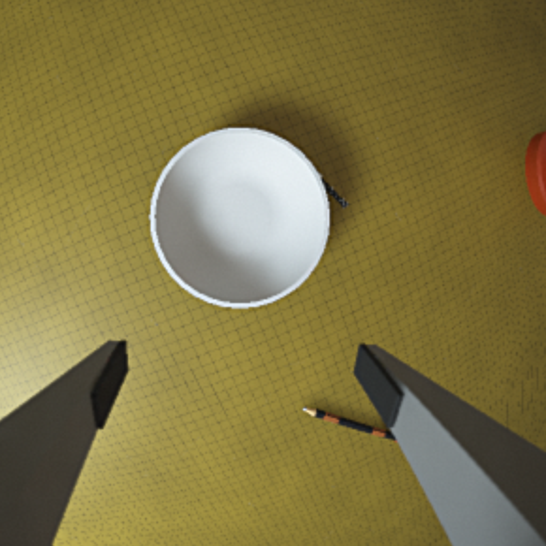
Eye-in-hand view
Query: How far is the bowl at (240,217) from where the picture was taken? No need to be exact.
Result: Its depth is about 10 inches.
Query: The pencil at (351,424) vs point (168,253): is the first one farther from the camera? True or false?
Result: true
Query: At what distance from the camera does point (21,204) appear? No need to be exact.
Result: I'd say 9 inches.
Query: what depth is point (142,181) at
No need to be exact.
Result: 9 inches from the camera.
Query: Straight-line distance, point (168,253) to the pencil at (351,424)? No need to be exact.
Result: I get 8 inches.
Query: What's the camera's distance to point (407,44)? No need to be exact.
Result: I'd estimate 10 inches.
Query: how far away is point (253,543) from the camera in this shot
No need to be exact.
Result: The depth is 12 inches.
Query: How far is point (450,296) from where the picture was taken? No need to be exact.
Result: I'd say 11 inches.
